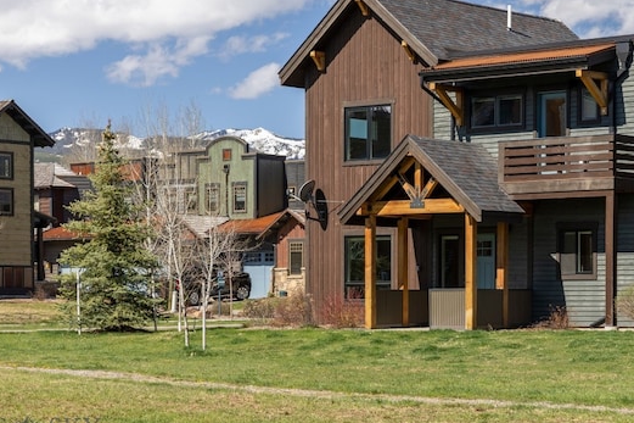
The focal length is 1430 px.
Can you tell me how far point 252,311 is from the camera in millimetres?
45475

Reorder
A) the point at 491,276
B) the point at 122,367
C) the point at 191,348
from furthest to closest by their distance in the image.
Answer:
the point at 491,276 > the point at 191,348 > the point at 122,367

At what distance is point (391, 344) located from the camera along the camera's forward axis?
30781 millimetres

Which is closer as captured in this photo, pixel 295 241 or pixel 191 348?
pixel 191 348

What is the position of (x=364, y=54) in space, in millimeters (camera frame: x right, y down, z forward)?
(1297, -4289, 39014)

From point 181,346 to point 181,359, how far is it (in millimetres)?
3224

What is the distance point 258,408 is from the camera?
1886 cm

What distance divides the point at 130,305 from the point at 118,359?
1003 centimetres

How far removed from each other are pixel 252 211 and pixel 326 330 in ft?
143

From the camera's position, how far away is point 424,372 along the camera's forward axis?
25150mm

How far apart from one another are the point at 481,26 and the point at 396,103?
4743 millimetres

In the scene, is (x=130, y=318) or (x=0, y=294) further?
(x=0, y=294)

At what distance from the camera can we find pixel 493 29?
137ft

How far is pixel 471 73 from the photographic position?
3582 centimetres

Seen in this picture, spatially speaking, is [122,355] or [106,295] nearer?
[122,355]

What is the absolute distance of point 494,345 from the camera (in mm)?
29853

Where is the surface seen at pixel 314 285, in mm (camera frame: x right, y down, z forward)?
(-68, 2072, 39931)

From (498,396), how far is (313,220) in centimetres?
1982

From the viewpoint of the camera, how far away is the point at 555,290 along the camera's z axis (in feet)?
117

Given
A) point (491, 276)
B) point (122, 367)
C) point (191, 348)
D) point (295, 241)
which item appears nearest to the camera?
point (122, 367)

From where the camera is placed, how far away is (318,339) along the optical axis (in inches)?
1272

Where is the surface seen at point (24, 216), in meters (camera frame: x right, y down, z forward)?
(-15.61, 0.26, 76.73)

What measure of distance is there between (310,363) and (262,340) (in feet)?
19.0
